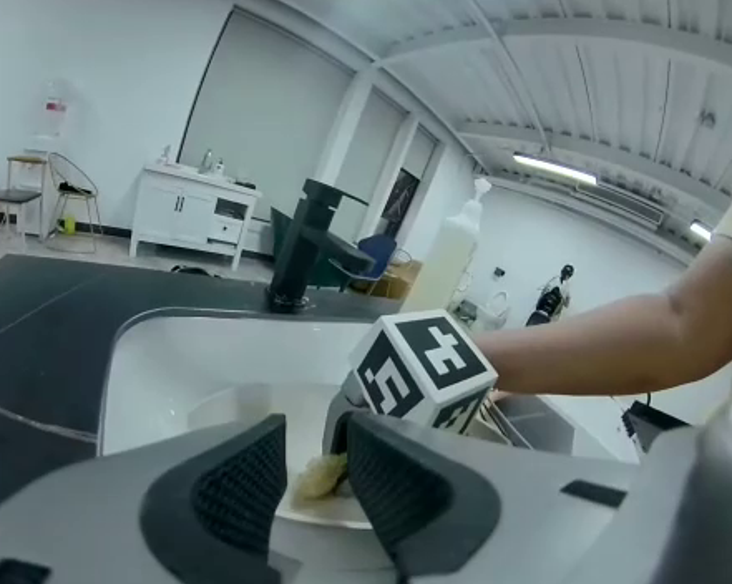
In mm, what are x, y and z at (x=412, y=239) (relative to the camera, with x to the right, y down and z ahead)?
(844, -932, 4497)

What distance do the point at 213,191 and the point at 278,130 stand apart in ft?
3.964

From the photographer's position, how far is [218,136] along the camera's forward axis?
2038mm

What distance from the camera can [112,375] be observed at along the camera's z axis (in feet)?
0.410

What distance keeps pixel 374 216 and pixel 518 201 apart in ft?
9.333

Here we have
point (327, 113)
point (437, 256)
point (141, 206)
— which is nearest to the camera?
point (437, 256)

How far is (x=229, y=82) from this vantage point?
1.849 metres

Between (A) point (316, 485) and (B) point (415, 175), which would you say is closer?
(A) point (316, 485)

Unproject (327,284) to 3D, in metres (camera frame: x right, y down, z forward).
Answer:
(-0.406, -0.082, 2.664)

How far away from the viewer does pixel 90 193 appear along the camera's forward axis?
3.924ft

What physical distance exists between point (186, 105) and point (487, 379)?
2.935m

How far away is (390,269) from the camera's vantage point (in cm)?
297.0

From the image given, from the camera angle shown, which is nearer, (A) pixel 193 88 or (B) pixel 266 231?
(A) pixel 193 88

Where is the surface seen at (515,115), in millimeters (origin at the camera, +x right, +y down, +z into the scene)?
(2083, -2298, 2793)

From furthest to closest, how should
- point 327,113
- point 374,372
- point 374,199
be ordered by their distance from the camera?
point 374,199, point 327,113, point 374,372

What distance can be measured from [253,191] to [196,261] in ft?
2.829

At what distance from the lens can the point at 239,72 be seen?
73.19 inches

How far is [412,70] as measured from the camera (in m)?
2.662

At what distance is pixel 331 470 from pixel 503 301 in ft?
15.642

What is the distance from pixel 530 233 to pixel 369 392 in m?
5.123

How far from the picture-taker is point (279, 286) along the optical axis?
34.8 cm

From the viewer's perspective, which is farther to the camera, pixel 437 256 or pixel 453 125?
pixel 453 125

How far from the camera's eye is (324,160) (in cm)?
289.0
